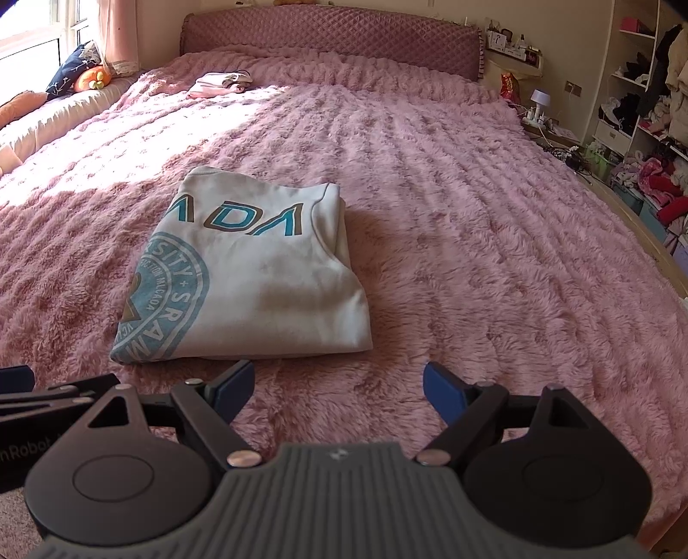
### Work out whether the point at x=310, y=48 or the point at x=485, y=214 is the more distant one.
the point at x=310, y=48

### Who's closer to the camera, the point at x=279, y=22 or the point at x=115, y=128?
the point at x=115, y=128

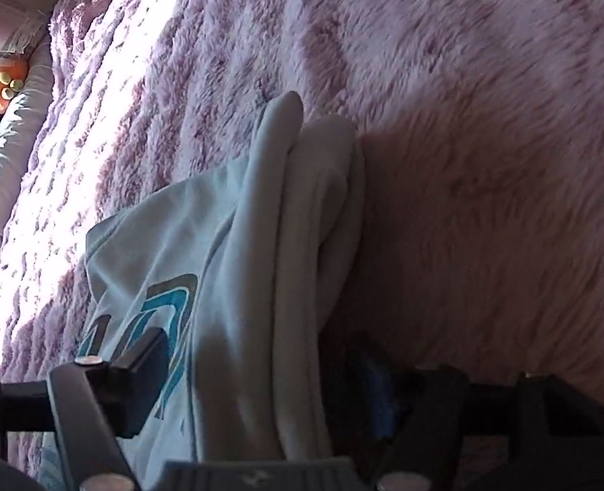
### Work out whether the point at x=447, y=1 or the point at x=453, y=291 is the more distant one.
the point at x=447, y=1

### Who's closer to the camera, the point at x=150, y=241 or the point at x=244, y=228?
the point at x=244, y=228

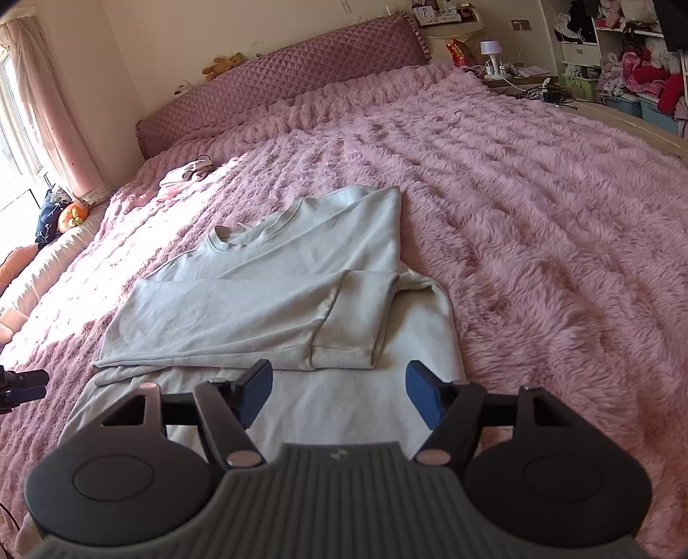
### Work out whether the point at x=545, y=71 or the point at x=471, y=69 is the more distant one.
the point at x=471, y=69

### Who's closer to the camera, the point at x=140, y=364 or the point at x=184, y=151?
the point at x=140, y=364

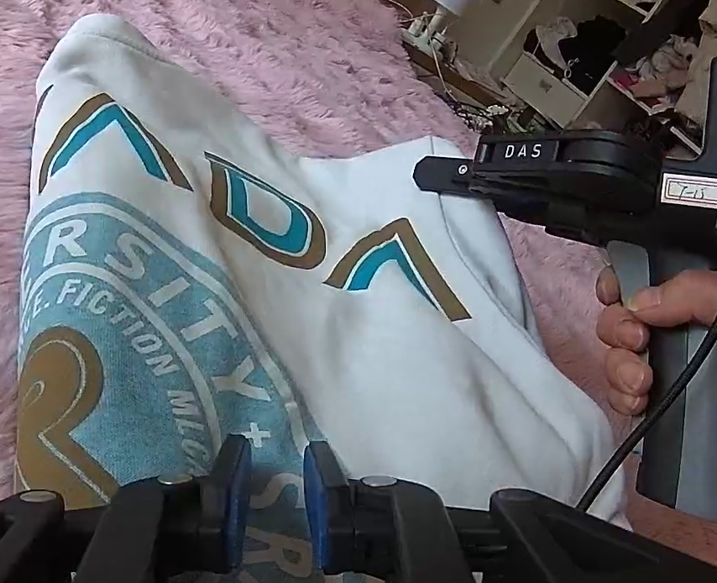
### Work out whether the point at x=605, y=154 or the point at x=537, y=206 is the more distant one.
the point at x=537, y=206

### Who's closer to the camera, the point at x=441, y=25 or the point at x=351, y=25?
the point at x=351, y=25

